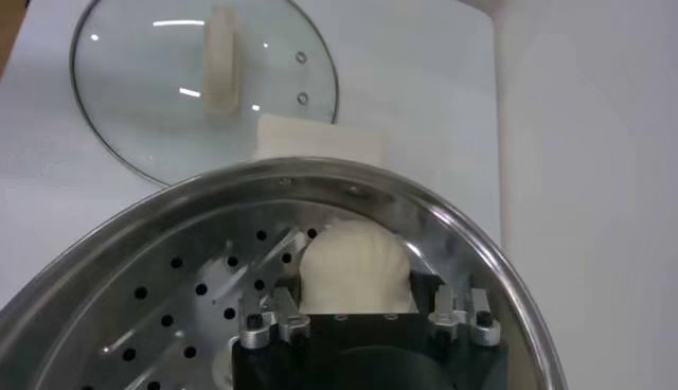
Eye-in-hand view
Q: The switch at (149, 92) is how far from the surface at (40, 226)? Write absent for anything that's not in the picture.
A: absent
